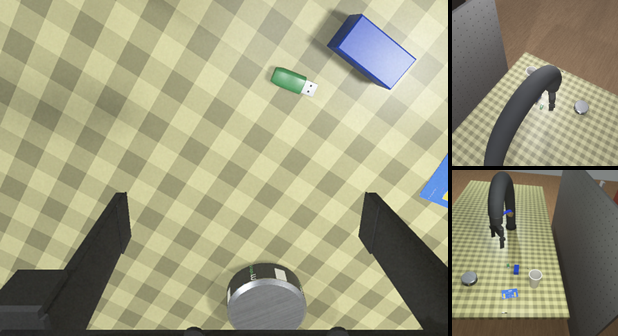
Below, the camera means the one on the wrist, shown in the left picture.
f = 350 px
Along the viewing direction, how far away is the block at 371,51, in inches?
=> 10.8 in.
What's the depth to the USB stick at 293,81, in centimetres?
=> About 30.4 cm from the camera.
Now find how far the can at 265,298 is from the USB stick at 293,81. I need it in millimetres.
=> approx 217 mm
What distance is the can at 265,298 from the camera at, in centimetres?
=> The can at 265,298 sits about 36.1 cm away.
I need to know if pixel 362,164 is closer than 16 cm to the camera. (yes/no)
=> No.
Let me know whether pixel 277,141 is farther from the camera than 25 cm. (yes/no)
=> Yes.
